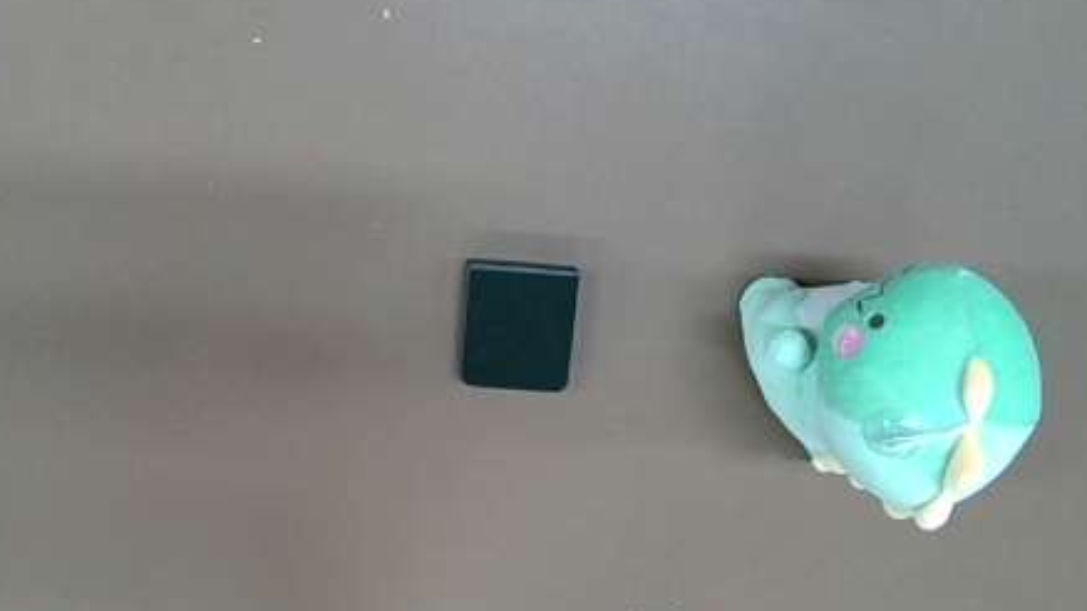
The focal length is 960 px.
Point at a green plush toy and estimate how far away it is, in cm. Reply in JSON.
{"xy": [907, 378], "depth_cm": 45.6}
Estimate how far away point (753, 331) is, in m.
0.58
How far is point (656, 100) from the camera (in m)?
0.60
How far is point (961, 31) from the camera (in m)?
0.58
